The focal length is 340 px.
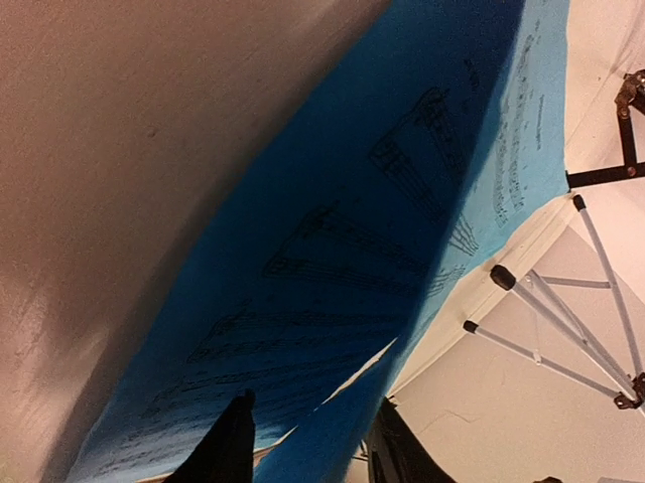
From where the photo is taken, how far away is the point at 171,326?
0.242 feet

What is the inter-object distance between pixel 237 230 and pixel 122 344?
0.04 m

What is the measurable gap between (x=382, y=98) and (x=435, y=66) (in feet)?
0.05

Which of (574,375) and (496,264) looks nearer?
(496,264)

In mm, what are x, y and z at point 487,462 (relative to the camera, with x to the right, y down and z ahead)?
(495, 645, 744)

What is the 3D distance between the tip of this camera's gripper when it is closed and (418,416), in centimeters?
97.1

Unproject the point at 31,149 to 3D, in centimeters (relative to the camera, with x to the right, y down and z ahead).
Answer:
(-3.6, -1.1, 3.3)

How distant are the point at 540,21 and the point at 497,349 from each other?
979 mm

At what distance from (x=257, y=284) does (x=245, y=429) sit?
0.04 metres

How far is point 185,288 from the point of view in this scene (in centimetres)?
6.8

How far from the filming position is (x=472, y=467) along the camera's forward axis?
758mm

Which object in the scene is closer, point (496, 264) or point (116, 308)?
point (116, 308)

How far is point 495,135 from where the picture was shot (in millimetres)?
101

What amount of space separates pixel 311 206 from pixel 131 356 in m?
0.06

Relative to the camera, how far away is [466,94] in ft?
0.24

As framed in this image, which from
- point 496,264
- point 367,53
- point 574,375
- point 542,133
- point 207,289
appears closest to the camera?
point 367,53

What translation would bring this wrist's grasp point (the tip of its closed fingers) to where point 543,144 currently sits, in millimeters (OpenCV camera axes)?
(115, -98, 48)

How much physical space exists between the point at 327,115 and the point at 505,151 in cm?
9.7

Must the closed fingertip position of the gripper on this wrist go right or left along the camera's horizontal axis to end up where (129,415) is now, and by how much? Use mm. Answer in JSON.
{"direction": "left", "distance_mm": 60}

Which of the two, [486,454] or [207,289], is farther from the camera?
[486,454]

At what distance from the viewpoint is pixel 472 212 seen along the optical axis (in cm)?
14.2

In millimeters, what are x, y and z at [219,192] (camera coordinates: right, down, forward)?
(-16, -7, 56)

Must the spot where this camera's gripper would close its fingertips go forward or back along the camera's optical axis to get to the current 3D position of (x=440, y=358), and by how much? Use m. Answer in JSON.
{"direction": "forward", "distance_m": 0.817}

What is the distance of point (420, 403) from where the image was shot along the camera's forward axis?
89.2 cm

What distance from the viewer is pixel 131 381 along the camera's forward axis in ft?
0.26

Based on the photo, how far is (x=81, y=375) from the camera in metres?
0.07

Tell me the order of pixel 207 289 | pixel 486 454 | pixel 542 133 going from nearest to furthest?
pixel 207 289 → pixel 542 133 → pixel 486 454
